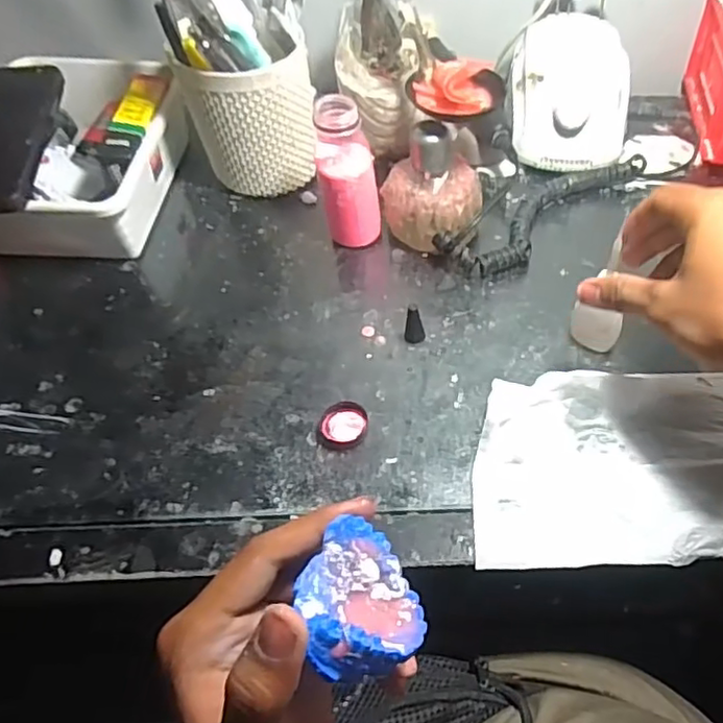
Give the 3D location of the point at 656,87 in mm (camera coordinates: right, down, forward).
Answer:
(312, -287, 642)

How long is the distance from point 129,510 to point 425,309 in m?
0.23

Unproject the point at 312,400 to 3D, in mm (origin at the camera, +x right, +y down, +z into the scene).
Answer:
(-28, 28, 443)

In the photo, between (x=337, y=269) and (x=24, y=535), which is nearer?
(x=24, y=535)

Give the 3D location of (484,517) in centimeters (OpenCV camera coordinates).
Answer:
(7.6, 9.5, 37.2)

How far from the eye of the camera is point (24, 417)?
45.6cm

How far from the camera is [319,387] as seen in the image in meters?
0.45

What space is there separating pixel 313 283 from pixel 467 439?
0.595ft

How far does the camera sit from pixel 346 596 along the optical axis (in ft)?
0.87

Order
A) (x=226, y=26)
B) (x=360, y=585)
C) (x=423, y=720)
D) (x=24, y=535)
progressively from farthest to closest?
1. (x=226, y=26)
2. (x=24, y=535)
3. (x=423, y=720)
4. (x=360, y=585)

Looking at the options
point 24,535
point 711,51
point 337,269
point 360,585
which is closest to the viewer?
point 360,585

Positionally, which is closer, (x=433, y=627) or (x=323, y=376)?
(x=323, y=376)

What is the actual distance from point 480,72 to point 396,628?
38.6cm

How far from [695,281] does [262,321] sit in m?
0.30

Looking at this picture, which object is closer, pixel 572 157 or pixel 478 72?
pixel 478 72

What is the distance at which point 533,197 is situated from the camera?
1.729 feet

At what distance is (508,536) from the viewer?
365mm

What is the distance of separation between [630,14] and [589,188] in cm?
20.3

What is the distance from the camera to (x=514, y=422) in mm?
393

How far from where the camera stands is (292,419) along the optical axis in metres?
0.43

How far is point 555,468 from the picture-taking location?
0.39m

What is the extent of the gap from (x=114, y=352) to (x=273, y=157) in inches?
7.62

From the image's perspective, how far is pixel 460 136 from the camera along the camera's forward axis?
569 mm
